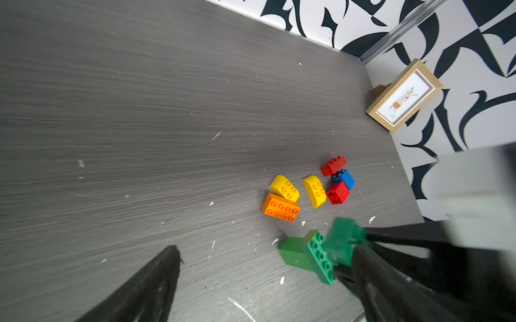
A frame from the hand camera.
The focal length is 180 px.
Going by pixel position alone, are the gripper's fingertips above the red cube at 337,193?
No.
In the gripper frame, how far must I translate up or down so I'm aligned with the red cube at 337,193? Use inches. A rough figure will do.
The TCP, moving up or down in the end effector's frame to center on the red cube at 337,193, needs to go 7 in down.
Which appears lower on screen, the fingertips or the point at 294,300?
In the image, the point at 294,300 appears lower than the fingertips.
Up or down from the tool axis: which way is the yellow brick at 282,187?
In gripper coordinates, the vertical direction toward the yellow brick at 282,187 is down.
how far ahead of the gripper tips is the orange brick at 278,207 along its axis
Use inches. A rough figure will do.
Measured along the approach axis, the fingertips are short of the orange brick at 278,207 by 7 in.
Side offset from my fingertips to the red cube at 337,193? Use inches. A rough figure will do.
The left/right gap between the gripper fingers and the red cube at 337,193 measures 7 in to the right.
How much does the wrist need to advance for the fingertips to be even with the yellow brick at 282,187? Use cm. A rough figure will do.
Moving straight along its axis, the tool tip reaches the level of the yellow brick at 282,187 after 23 cm.
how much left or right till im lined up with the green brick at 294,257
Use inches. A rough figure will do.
For the fingers to line up with the green brick at 294,257, the hand should shift 2 in to the right.
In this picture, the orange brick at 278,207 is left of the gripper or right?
With the gripper as reference, the orange brick at 278,207 sits to the right.
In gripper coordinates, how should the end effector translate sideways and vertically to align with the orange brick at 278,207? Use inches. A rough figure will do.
Aligning the claw with the orange brick at 278,207 in the gripper's own frame takes 1 in to the right and 5 in down.
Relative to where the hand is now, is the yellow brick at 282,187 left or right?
Horizontally, the yellow brick at 282,187 is offset from the gripper to the right.
